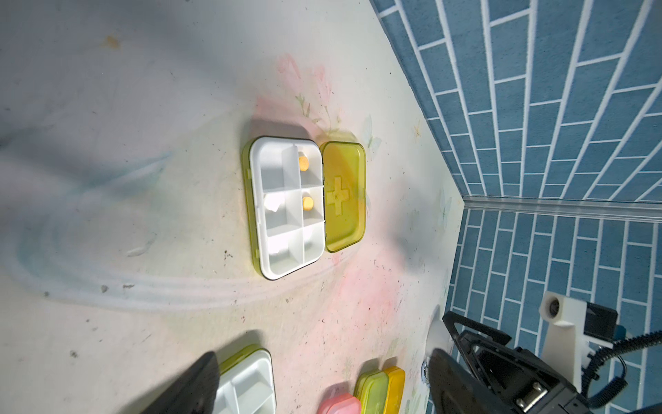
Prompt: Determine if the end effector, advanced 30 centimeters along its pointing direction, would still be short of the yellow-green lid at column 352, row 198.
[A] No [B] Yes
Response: A

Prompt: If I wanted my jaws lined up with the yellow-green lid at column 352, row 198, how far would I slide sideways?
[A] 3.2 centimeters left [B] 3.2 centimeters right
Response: B

